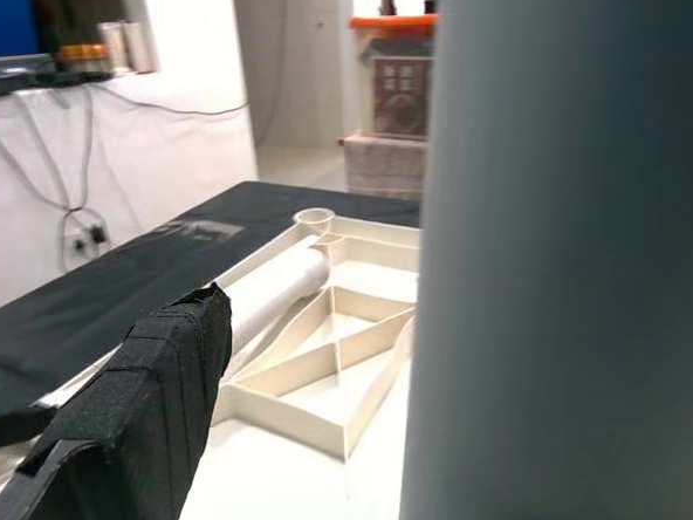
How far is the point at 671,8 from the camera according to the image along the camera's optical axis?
75 mm

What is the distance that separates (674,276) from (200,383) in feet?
0.27

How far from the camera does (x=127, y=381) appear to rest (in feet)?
0.22

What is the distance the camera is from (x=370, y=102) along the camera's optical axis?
110.3cm

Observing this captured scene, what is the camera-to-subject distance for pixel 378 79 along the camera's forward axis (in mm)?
1070

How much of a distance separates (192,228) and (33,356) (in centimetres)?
30.5

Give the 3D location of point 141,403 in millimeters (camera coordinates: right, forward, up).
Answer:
(-29, 66, -20)

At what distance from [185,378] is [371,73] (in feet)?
3.59

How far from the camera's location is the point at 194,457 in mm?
78

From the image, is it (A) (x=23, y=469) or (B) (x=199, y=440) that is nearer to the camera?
(A) (x=23, y=469)

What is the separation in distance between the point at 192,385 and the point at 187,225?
69.5cm

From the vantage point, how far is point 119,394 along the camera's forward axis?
6.6 cm

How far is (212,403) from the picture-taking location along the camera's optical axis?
8.8cm

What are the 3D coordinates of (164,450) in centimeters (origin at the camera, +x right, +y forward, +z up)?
(-2.7, 7.0, -2.8)

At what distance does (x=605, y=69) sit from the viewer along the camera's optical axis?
0.238ft

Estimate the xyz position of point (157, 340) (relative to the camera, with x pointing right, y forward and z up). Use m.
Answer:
(-0.031, 0.078, -0.013)

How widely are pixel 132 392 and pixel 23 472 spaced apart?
15 millimetres

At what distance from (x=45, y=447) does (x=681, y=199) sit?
95 mm

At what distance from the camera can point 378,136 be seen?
1.13 meters
